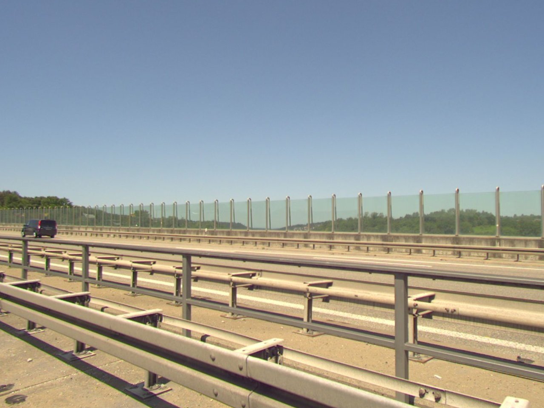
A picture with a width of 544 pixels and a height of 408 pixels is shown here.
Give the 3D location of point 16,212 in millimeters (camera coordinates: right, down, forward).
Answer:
(-41500, 1395, 69607)

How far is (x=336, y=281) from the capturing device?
11496 millimetres

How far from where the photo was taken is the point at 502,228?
2097 centimetres

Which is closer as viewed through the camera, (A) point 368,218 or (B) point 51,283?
(B) point 51,283

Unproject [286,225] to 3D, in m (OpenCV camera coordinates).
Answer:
(1.02, 1.48, 30.57)

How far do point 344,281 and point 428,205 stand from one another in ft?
46.1

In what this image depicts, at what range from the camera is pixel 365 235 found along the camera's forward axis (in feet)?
85.8

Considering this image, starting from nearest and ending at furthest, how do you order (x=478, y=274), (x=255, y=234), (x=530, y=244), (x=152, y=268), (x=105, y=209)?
(x=152, y=268) < (x=478, y=274) < (x=530, y=244) < (x=255, y=234) < (x=105, y=209)

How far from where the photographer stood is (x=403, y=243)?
2436 centimetres

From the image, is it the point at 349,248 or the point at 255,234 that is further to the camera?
the point at 255,234

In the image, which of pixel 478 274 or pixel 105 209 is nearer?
pixel 478 274

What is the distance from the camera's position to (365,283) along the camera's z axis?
1121 cm

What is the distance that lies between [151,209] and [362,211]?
24.0 m

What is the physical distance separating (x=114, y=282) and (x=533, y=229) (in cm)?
1931

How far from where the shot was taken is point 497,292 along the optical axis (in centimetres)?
997

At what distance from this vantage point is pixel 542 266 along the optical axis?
18.2 m

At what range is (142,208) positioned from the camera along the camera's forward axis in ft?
145

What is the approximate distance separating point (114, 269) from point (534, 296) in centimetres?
932

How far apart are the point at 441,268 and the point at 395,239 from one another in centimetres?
782

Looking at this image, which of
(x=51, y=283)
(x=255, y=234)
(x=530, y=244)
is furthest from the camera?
(x=255, y=234)

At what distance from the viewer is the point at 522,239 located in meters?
20.3

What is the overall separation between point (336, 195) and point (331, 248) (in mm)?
3400

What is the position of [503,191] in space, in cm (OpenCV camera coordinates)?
(1165, -63, 2116)
